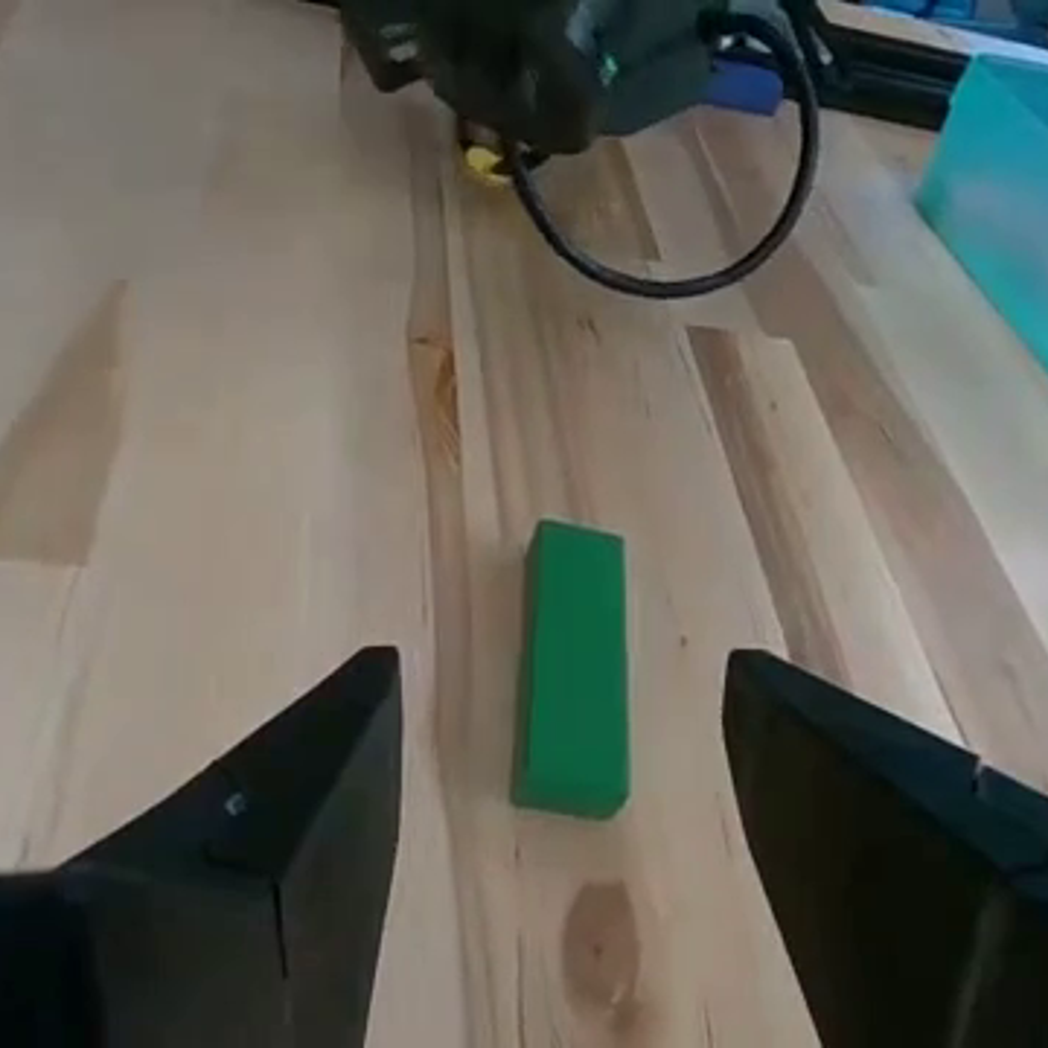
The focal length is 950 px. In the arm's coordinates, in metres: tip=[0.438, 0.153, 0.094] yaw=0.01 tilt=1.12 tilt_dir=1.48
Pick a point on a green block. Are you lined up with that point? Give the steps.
Green block: at (569, 668)
Where the gripper would land if lowered straight down: (449, 976)
Gap right in the image ≈ 0.023 m
Gap up in the image ≈ 0.065 m
Image right, in the arm's axes = (cos(yaw), sin(yaw)) = (cos(0.01), sin(0.01)) = (1.000, 0.010)
Image up, in the arm's axes = (-sin(yaw), cos(yaw)) = (-0.010, 1.000)
Move = gap right × image right + gap up × image up = 0.023 × (1.000, 0.010) + 0.065 × (-0.010, 1.000) = (0.022, 0.065) m
New position = tip + move = (0.438, 0.153) + (0.022, 0.065) = (0.460, 0.218) m
Length of the move = √(0.022² + 0.065²) = 0.069 m
Lined up (within 0.02 m)? 0.069 ≥ 0.02, so no
